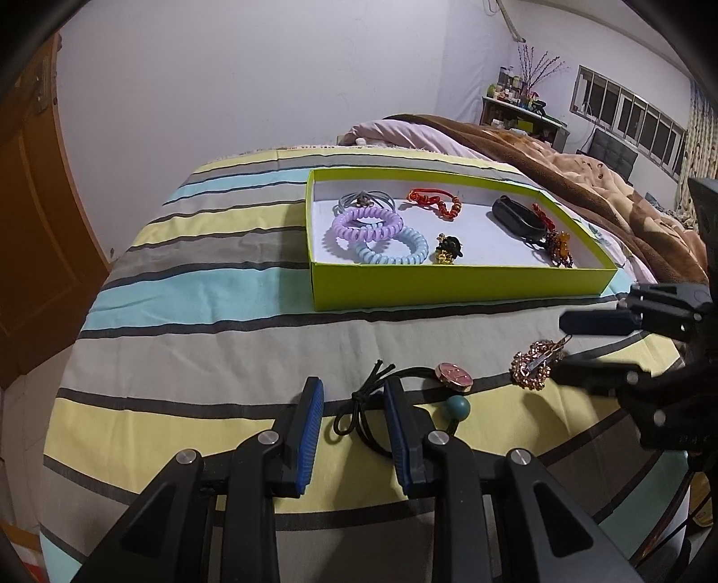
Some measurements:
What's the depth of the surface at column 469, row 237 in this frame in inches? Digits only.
9
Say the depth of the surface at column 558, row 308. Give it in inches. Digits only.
7
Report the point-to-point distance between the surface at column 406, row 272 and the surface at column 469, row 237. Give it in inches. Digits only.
5
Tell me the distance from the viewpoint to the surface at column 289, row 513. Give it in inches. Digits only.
3
